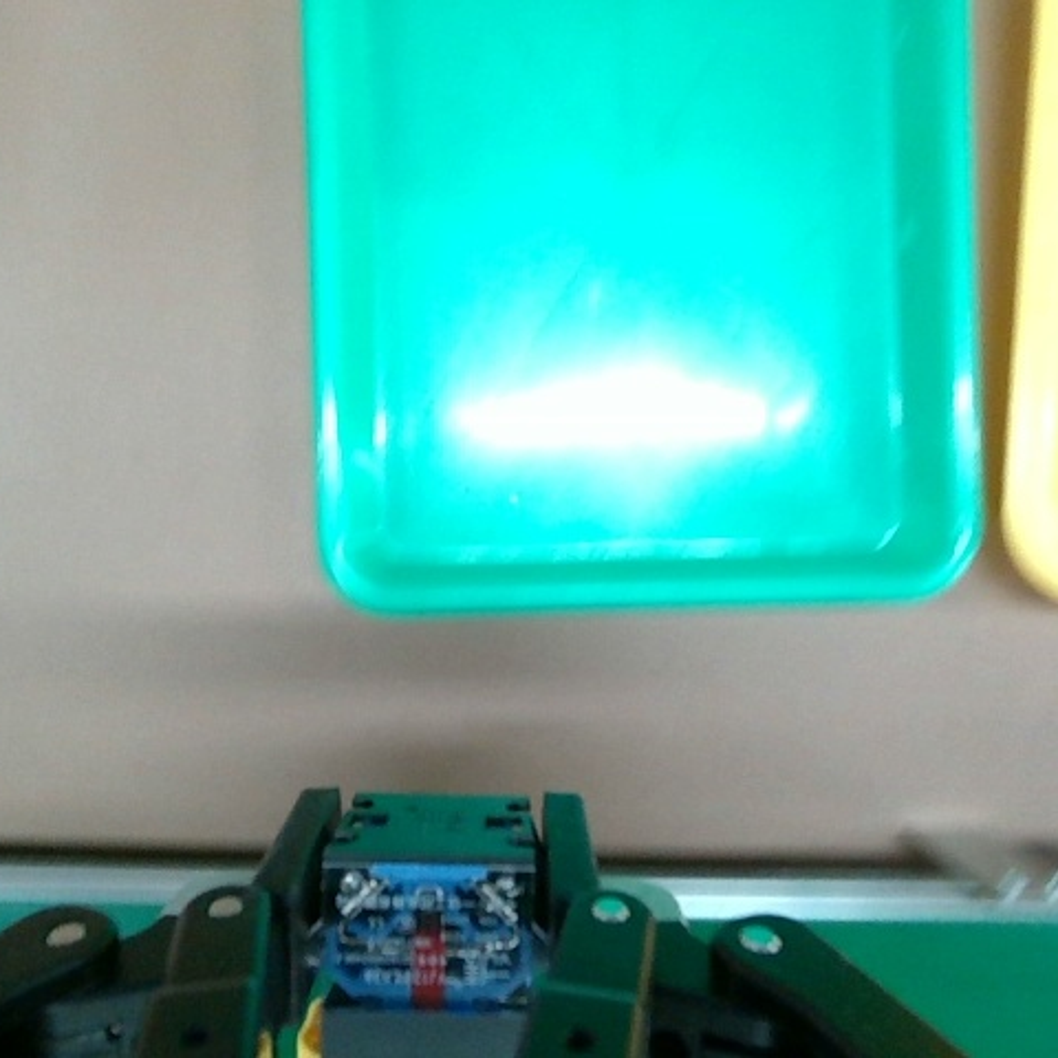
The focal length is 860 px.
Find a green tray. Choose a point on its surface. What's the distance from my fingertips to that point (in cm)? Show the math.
Where the fingertips would meet: at (445, 843), depth: about 16.4 cm
Green tray: at (644, 296), depth: about 34.6 cm
Forward = object depth - fingertip depth = 34.6 - 16.4 = 18.2 cm
Right of the fingertips: about 6.9 cm
Down from the fingertips: about -15.6 cm
Distance = sqrt(forward^2 + right^2 + down^2) = sqrt(18.2^2 + 6.9^2 + (-15.6)^2) = 24.9 cm
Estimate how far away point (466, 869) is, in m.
0.131
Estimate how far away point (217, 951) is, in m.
0.108
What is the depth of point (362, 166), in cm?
34.4
